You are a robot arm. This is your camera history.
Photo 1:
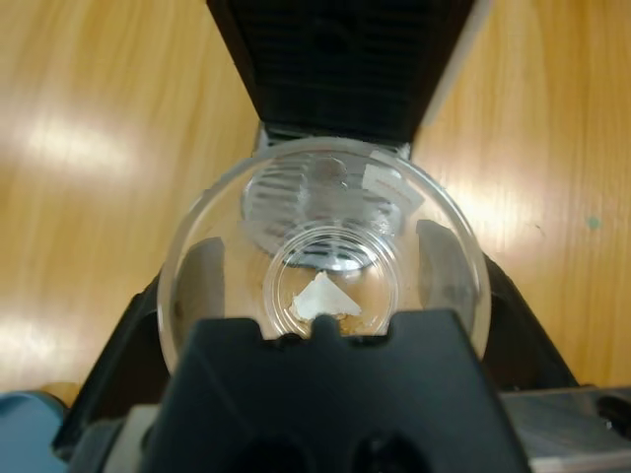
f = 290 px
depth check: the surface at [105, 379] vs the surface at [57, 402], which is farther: surface at [57, 402]
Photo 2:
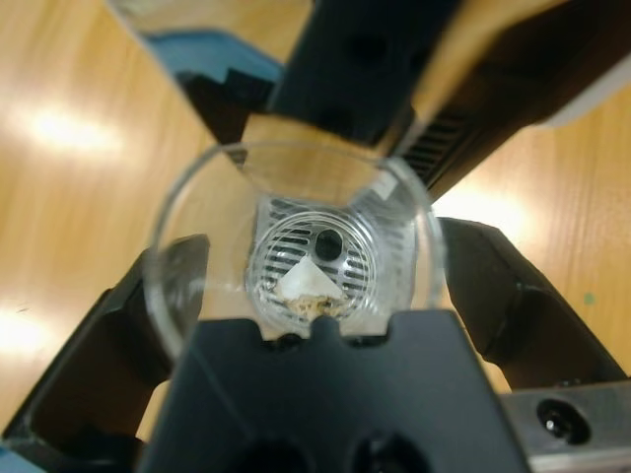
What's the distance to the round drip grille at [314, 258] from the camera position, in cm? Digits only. 15.0
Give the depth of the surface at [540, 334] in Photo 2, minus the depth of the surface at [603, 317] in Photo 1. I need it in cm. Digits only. -8.9
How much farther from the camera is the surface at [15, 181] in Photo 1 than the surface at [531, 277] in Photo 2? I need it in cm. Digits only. 12.1
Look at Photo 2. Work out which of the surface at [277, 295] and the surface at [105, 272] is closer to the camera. surface at [277, 295]
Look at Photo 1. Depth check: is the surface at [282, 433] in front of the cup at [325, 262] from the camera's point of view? yes
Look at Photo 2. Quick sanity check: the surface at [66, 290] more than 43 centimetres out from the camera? no
